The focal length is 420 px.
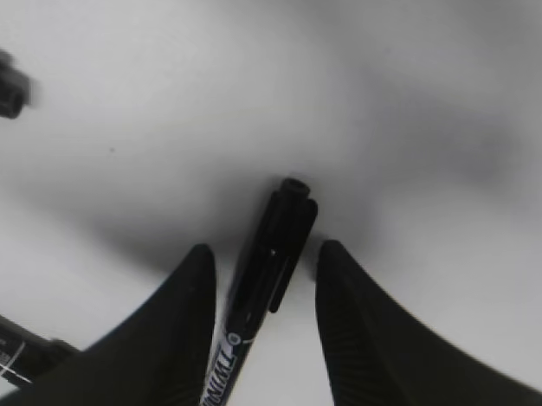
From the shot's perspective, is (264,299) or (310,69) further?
(264,299)

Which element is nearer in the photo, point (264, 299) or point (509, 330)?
point (264, 299)

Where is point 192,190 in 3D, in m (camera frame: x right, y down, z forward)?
(-0.020, -0.003, 0.110)

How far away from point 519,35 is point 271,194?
0.07 meters

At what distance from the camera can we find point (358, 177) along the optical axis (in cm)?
11.2

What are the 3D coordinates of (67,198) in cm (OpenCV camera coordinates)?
(-5.2, -0.1, 10.9)

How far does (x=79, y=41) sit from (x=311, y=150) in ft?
0.19

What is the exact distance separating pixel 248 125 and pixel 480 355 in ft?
0.37

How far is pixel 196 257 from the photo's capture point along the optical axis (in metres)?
0.11

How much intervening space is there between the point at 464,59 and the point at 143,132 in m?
0.08

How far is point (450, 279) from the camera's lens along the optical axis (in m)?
0.13

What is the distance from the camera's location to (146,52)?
0.09 meters

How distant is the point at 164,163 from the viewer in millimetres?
106

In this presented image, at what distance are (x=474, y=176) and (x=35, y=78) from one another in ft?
0.36

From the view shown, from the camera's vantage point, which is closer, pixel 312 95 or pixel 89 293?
pixel 312 95

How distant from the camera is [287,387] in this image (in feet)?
0.48

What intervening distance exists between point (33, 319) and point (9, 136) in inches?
2.19

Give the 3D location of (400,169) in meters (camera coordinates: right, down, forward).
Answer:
(0.034, -0.009, 0.112)

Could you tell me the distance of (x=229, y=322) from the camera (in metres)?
0.12

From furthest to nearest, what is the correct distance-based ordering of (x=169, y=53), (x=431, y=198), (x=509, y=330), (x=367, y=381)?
(x=509, y=330)
(x=431, y=198)
(x=169, y=53)
(x=367, y=381)

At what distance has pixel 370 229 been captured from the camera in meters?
0.12

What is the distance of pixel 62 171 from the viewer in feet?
0.34

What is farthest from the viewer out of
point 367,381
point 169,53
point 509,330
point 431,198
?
point 509,330
